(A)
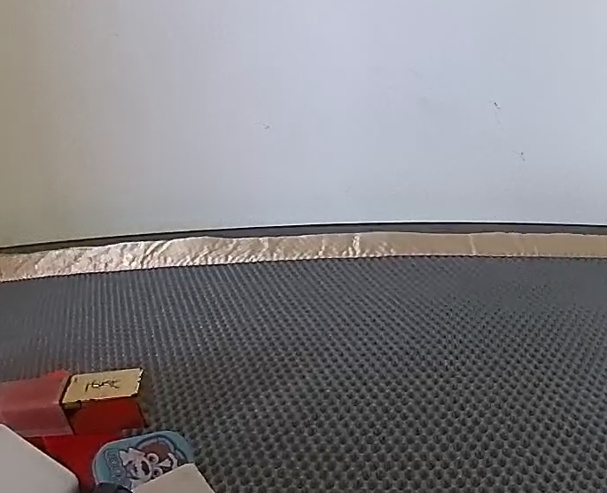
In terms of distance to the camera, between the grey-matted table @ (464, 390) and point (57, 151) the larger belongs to point (57, 151).
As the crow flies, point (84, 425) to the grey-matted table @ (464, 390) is 0.20 metres.
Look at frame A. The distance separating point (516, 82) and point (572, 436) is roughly 0.33 metres.
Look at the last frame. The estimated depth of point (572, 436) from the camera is 0.24 metres.
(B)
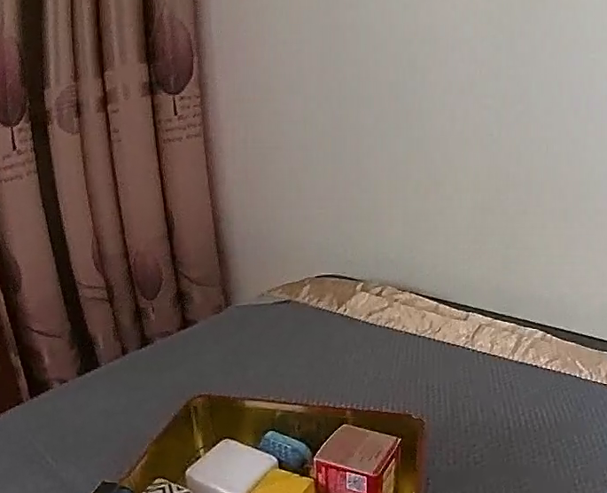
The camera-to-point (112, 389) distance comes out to 0.52 metres.
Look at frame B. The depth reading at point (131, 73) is 0.86 metres.
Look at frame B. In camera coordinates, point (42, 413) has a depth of 0.48 metres.
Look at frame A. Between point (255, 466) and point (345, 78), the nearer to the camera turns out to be point (255, 466).
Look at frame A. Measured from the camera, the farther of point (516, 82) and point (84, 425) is point (516, 82).
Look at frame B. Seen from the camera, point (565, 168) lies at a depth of 0.56 metres.
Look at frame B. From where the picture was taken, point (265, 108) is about 0.84 metres away.
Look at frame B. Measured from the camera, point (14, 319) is 0.83 metres away.
